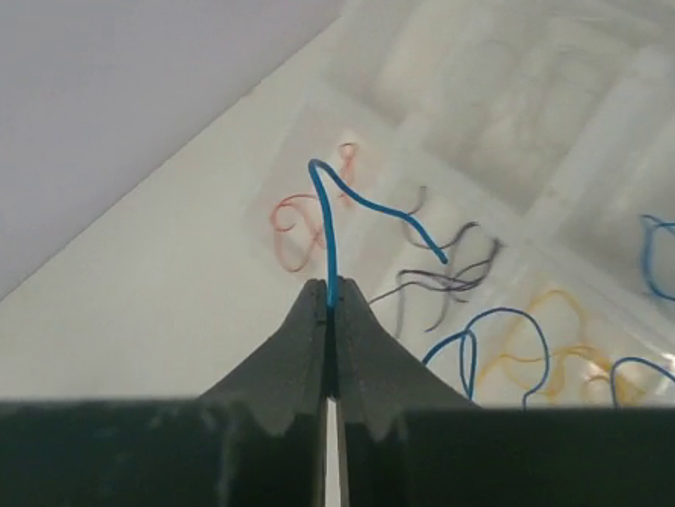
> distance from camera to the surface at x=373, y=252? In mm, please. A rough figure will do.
525 mm
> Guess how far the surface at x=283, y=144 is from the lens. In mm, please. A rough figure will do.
531 mm
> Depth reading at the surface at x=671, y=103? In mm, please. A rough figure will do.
391 mm
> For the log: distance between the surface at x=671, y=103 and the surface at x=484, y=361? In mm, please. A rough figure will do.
231 mm
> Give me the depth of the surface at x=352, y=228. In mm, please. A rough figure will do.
517 mm
